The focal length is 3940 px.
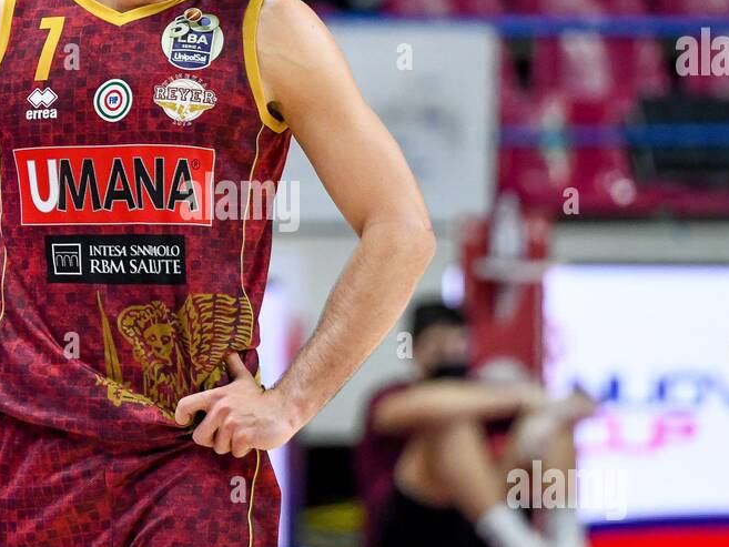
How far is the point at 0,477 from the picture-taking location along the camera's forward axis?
611cm

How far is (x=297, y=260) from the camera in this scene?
14.7 meters

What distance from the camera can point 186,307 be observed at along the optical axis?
600cm

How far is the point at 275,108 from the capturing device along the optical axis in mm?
6076

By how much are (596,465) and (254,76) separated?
866cm

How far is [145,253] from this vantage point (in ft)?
19.6

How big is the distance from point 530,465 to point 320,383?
8.15m

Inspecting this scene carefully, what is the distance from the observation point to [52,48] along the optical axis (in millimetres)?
6045

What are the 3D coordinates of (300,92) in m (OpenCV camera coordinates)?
(-0.10, -0.27, 5.98)

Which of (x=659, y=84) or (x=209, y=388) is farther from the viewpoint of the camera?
(x=659, y=84)

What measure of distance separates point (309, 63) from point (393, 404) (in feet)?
26.5

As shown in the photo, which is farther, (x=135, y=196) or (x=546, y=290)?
(x=546, y=290)

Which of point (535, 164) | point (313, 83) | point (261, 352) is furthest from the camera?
point (535, 164)

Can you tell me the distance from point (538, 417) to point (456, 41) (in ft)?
5.25

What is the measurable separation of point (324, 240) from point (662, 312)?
133cm

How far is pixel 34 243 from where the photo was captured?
6.05 m

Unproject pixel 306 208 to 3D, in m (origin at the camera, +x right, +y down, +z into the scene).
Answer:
(-0.22, -0.25, 14.99)

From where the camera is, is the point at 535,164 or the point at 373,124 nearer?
the point at 373,124

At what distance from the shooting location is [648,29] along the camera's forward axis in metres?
19.5

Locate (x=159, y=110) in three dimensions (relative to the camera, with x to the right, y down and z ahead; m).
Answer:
(-0.31, -0.25, 5.95)

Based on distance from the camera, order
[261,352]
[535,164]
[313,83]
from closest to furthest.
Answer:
[313,83] → [261,352] → [535,164]

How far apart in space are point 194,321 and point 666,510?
8.80m

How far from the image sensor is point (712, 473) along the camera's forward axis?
14552 millimetres
